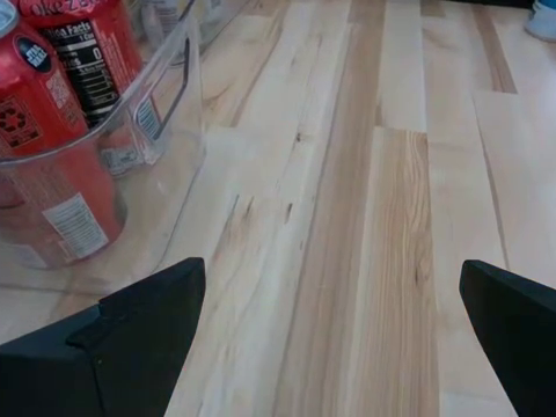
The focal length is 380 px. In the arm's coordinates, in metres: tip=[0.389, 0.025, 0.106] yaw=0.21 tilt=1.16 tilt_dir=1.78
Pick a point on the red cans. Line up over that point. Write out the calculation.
Red cans: at (21, 127)
Where the gripper would land: (321, 400)
Gap right in the picture ~ -0.121 m
Gap up in the picture ~ 0.064 m
Picture right, in the arm's axes = (cos(yaw), sin(yaw)) = (cos(0.21), sin(0.21)) = (0.978, 0.208)
Picture up, in the arm's axes = (-sin(yaw), cos(yaw)) = (-0.208, 0.978)
Move = gap right * picture right + gap up * picture up = -0.121 * (0.978, 0.208) + 0.064 * (-0.208, 0.978) = (-0.132, 0.037) m
Target = tip + move = (0.389, 0.025) + (-0.132, 0.037) = (0.257, 0.062) m
Length of the move = sqrt((-0.132)**2 + 0.037**2) = 0.137 m
Already lined up (within 0.02 m)? 0.137 >= 0.02, so no
